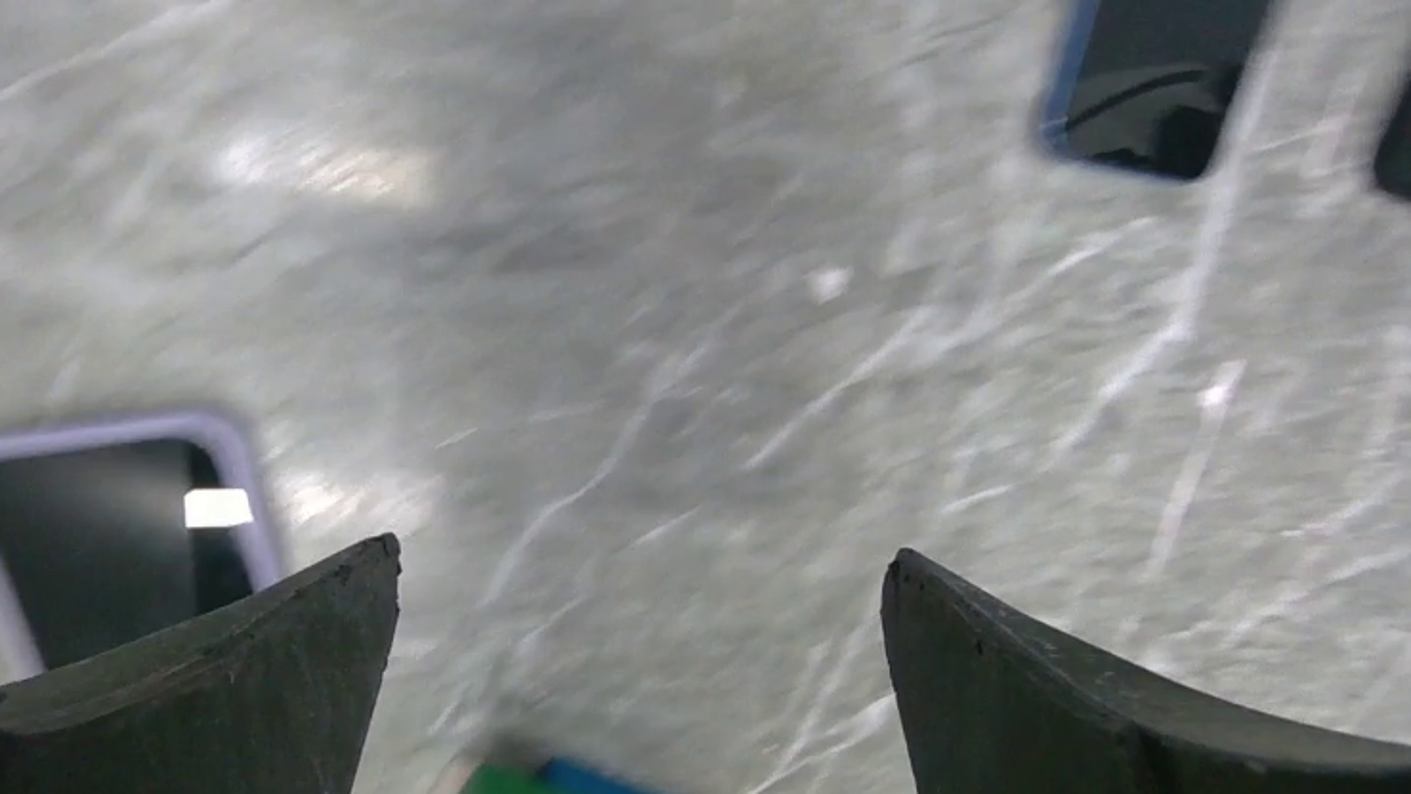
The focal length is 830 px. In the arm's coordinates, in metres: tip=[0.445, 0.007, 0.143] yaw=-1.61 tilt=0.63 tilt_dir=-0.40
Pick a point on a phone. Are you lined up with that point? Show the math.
Phone: at (111, 520)
Going straight down, the gripper lands at: (558, 400)
Offset right in the image ≈ -0.134 m
Offset up in the image ≈ -0.029 m
Image right, in the arm's axes = (cos(yaw), sin(yaw)) = (cos(-1.61), sin(-1.61)) = (-0.039, -0.999)
Image up, in the arm's axes = (-sin(yaw), cos(yaw)) = (0.999, -0.039)
Move = offset right · image right + offset up · image up = -0.134 · (-0.039, -0.999) + (-0.029) · (0.999, -0.039) = (-0.024, 0.135) m
Target = tip + move = (0.445, 0.007) + (-0.024, 0.135) = (0.421, 0.142) m
Distance to move = √((-0.024)² + 0.135²) = 0.137 m
Lined up (within 0.02 m)? 0.137 ≥ 0.02, so no
